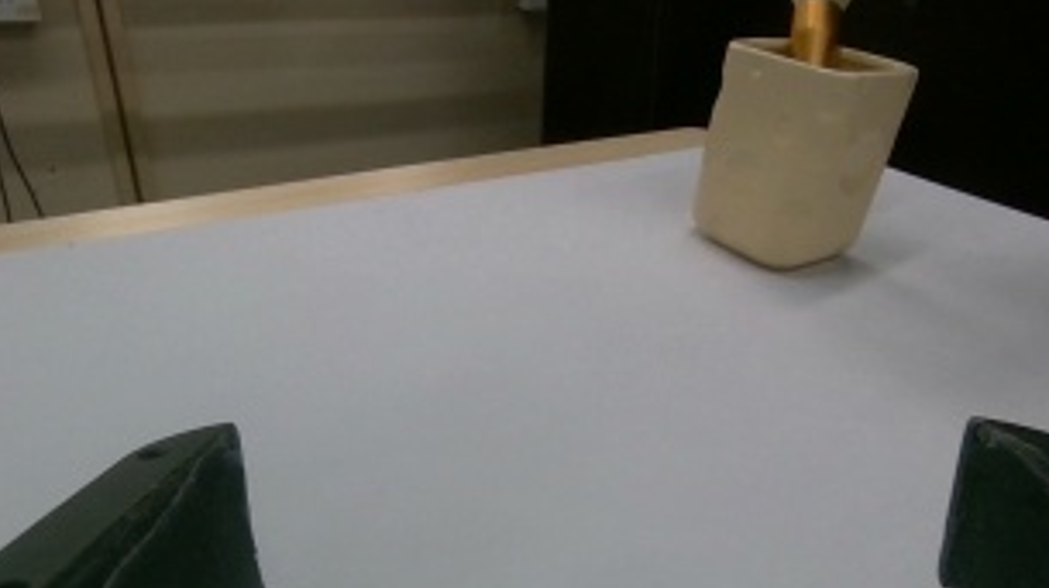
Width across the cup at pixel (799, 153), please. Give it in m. 0.093 m
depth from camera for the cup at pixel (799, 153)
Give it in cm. 38.0 cm
